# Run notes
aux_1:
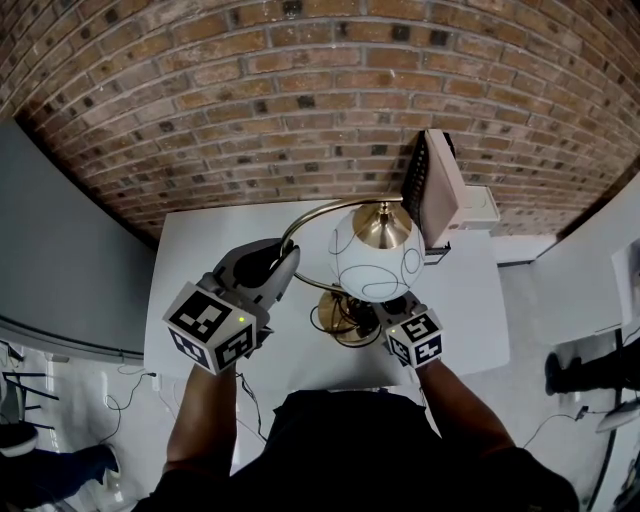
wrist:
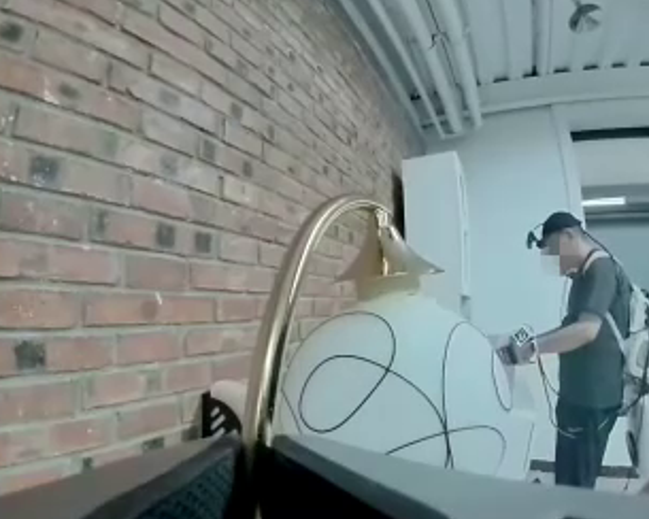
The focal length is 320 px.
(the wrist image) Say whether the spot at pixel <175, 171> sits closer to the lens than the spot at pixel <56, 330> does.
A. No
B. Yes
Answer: A
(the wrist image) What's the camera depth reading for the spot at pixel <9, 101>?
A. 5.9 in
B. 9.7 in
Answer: B
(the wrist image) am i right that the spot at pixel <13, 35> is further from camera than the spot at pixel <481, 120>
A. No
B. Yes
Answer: A
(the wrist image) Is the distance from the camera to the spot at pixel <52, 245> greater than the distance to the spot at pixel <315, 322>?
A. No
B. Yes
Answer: A
